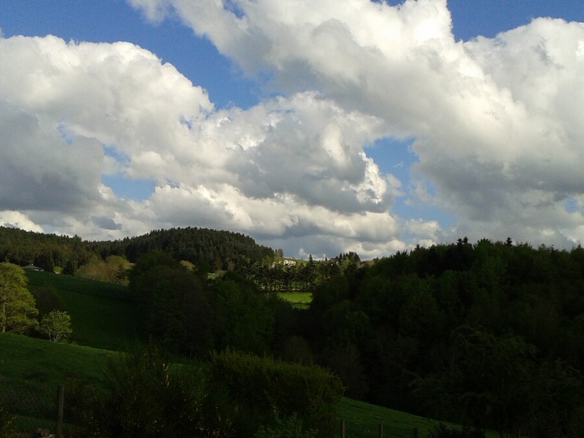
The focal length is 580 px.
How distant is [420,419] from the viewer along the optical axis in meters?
41.5

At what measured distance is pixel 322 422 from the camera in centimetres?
1317

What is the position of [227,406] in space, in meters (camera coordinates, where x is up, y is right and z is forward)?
(-3.20, -1.11, 9.81)

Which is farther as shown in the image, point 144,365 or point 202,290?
point 202,290

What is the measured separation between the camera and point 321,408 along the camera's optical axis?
13690 mm

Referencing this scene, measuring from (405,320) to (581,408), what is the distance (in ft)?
198

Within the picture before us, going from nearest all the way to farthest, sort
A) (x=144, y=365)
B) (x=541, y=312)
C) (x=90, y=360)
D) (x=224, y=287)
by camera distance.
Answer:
(x=144, y=365) < (x=90, y=360) < (x=541, y=312) < (x=224, y=287)

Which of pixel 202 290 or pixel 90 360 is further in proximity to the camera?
pixel 202 290

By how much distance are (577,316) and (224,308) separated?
43815 mm

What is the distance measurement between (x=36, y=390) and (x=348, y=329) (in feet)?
215

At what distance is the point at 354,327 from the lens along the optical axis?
74.1 meters

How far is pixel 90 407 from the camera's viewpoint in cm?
855

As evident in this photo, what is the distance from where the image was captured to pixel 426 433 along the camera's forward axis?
3025 cm

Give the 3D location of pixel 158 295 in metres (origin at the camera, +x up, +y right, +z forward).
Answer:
(-9.60, -16.65, 72.15)

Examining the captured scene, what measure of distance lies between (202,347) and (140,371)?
62.9 metres

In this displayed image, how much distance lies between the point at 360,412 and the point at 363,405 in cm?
606

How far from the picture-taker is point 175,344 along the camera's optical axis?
68.7 m

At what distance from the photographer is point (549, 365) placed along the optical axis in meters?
17.7

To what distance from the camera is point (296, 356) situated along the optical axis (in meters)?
58.4

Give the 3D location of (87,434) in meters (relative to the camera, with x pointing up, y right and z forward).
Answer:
(-3.07, -2.91, 8.22)

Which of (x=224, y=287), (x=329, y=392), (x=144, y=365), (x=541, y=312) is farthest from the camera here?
(x=224, y=287)

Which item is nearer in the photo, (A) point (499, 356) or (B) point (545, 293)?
(A) point (499, 356)

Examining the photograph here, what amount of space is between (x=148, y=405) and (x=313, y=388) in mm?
6040
